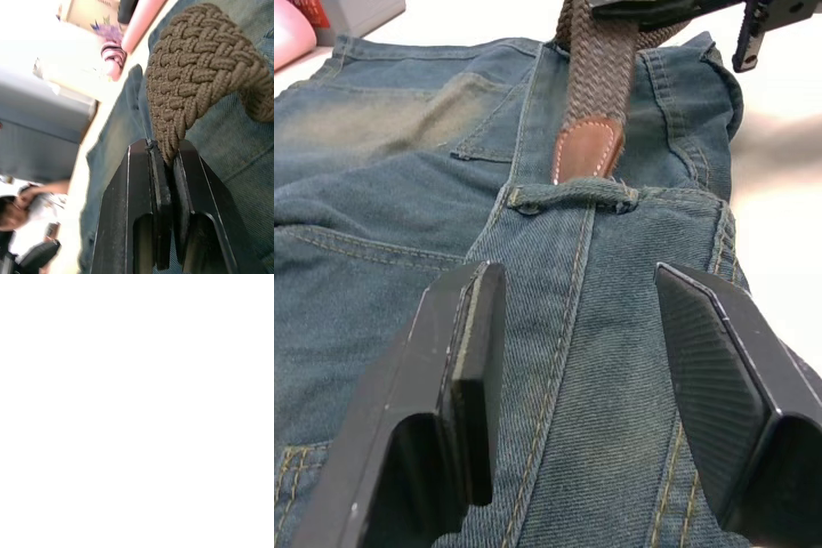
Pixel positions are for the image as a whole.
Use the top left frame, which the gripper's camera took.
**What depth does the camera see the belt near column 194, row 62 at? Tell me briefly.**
Somewhere near 2.8 inches.

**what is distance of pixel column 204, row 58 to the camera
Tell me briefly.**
I'd say 2.8 inches.

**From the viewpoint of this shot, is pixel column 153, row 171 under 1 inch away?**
Nope.

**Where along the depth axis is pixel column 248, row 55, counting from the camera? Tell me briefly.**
About 2.6 inches.

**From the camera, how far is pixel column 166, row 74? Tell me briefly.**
I'd say 3.1 inches.

